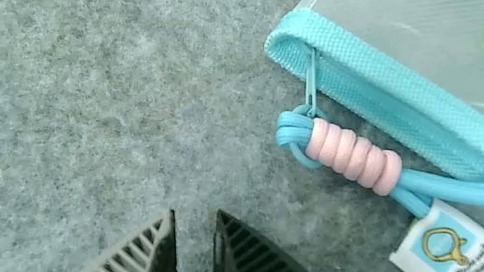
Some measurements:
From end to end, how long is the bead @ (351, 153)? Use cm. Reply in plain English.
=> Based on the photo, the length of the bead @ (351, 153) is estimated at 3.2 cm.
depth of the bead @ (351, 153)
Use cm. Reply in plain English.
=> In camera coordinates, the bead @ (351, 153) has a depth of 13.9 cm.
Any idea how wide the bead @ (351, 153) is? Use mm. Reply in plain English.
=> The width across the bead @ (351, 153) works out to 14 mm.
